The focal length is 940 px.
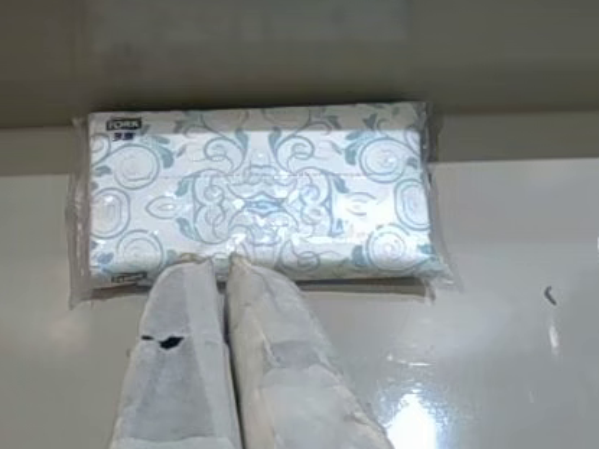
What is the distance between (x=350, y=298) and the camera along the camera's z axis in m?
0.560

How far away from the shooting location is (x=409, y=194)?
1.808 feet

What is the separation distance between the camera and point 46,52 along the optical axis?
490 mm

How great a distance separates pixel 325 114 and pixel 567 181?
156mm

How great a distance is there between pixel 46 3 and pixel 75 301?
174mm

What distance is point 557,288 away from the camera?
57.8 cm

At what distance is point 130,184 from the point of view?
53.0cm

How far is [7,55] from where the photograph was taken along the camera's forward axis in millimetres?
489

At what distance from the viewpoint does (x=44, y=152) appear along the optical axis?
1.870 ft

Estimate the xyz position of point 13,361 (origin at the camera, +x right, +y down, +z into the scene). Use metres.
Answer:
(-0.163, 0.077, 0.517)

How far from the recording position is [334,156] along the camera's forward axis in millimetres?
552

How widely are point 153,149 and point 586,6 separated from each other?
230 mm

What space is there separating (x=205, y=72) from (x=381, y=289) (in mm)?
160

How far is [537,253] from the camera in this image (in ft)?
1.921

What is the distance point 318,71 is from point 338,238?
3.63 inches

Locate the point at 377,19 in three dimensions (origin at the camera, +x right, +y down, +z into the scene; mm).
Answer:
(36, -100, 495)

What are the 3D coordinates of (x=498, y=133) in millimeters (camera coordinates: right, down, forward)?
(117, -53, 613)

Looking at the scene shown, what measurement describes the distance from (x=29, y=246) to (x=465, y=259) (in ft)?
0.843
